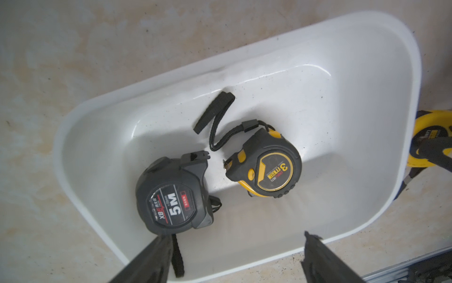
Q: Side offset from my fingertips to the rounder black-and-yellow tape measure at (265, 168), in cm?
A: right: 3.1 cm
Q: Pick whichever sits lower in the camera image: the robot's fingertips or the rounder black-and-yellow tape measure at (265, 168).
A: the robot's fingertips
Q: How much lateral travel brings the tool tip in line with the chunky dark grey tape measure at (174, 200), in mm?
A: left: 50 mm
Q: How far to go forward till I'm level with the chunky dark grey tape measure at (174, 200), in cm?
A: 4.4 cm
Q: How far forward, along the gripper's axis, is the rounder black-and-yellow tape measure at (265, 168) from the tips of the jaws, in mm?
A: 58 mm
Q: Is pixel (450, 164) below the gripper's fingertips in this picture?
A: no
